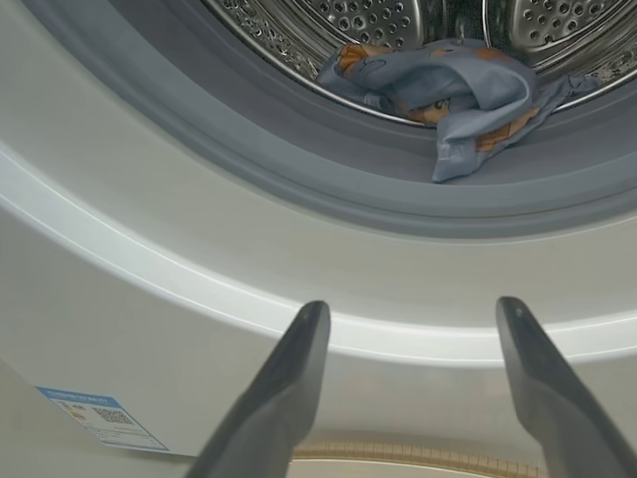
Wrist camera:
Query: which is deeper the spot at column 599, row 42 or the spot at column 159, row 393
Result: The spot at column 599, row 42 is deeper.
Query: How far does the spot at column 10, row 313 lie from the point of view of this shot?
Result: About 273 mm.
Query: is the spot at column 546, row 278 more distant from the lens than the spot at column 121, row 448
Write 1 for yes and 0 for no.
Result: 0
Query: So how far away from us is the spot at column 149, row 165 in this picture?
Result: It's roughly 198 mm from the lens.
